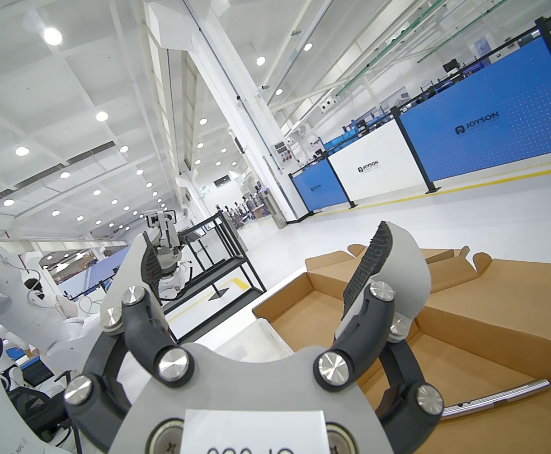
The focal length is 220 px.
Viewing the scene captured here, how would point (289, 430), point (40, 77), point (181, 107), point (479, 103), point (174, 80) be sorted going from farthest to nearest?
point (181, 107), point (174, 80), point (40, 77), point (479, 103), point (289, 430)

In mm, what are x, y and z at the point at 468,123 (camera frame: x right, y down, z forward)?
(1812, -968, 1957)

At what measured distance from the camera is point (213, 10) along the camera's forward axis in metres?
2.606

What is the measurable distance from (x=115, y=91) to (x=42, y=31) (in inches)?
50.48

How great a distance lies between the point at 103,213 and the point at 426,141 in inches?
272.86

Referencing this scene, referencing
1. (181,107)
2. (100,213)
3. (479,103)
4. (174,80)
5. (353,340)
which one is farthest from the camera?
(100,213)

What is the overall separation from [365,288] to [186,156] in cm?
593.9

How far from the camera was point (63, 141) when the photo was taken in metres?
3.318

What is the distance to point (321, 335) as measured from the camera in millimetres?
515

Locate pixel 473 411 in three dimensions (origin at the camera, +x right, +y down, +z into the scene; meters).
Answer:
(0.235, 0.219, 0.246)

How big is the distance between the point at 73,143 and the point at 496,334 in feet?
17.167

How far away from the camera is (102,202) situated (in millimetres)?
5366

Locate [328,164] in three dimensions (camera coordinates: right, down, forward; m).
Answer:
(0.772, -0.941, 3.245)

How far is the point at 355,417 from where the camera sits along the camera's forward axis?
0.175 ft

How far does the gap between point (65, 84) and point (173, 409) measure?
4343mm

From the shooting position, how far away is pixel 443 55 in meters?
3.454

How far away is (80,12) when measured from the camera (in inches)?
80.48

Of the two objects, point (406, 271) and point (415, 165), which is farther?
point (415, 165)

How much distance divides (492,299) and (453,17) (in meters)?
5.319

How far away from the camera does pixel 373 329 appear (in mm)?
71

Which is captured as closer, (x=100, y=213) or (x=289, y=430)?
(x=289, y=430)

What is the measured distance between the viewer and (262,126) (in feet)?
9.741

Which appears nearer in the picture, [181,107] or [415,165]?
[415,165]
